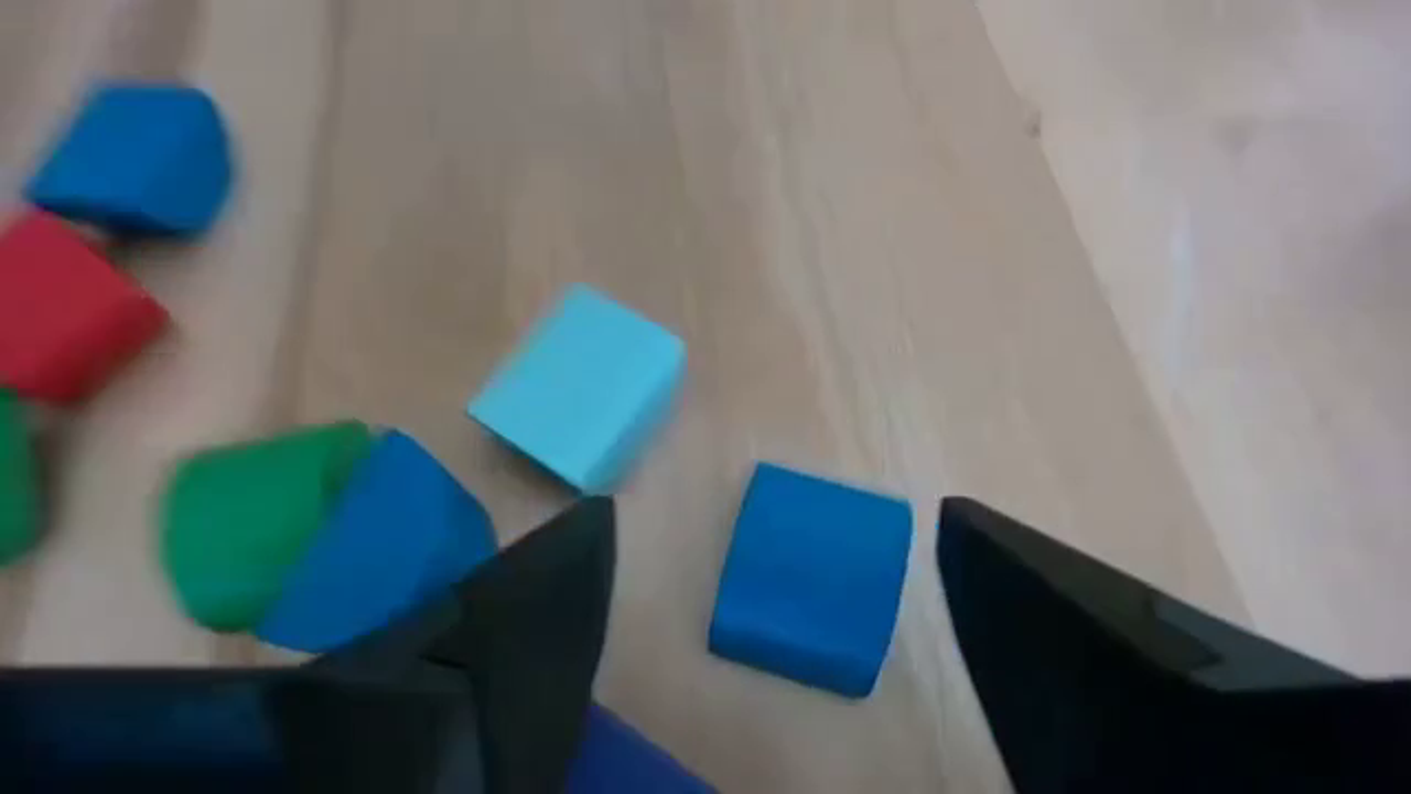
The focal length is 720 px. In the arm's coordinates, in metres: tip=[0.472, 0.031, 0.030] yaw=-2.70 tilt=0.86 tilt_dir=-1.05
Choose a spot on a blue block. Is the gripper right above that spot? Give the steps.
Blue block: at (814, 576)
Going straight down, the gripper lands at: (777, 561)
Error right in the image ~ 0.006 m
Error up in the image ~ -0.003 m
Image right, in the arm's axes = (cos(yaw), sin(yaw)) = (cos(-2.70), sin(-2.70)) = (-0.904, -0.427)
Image up, in the arm's axes = (-sin(yaw), cos(yaw)) = (0.427, -0.904)
Move = error right * image right + error up * image up = 0.006 * (-0.904, -0.427) + (-0.003) * (0.427, -0.904) = (-0.007, 0.000) m
Target = tip + move = (0.472, 0.031) + (-0.007, 0.000) = (0.465, 0.031) m
Length of the move = sqrt((-0.007)**2 + 0.000**2) = 0.007 m
Lined up (within 0.02 m)? 0.007 < 0.02, so yes
